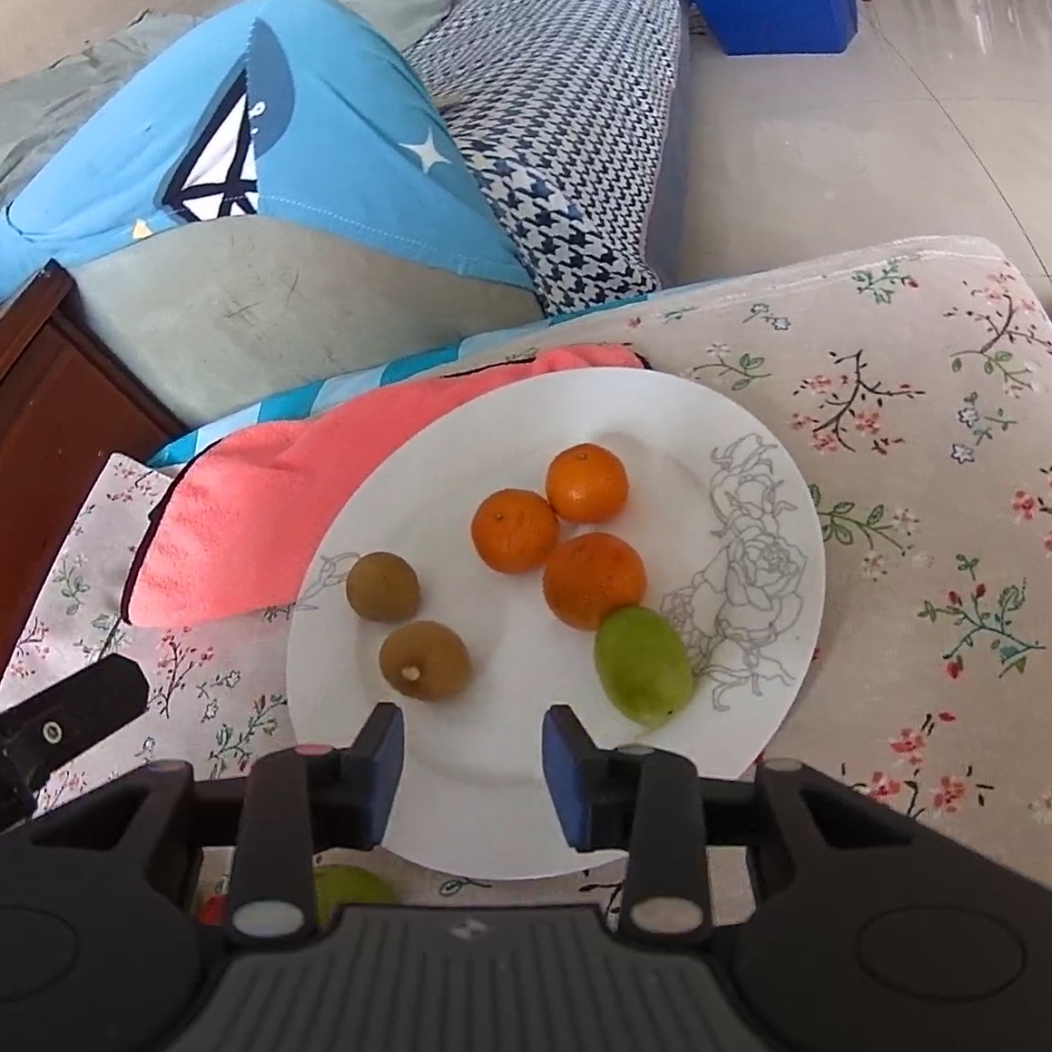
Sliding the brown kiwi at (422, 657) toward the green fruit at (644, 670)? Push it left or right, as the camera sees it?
Right
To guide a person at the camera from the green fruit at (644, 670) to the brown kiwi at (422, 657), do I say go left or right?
Left
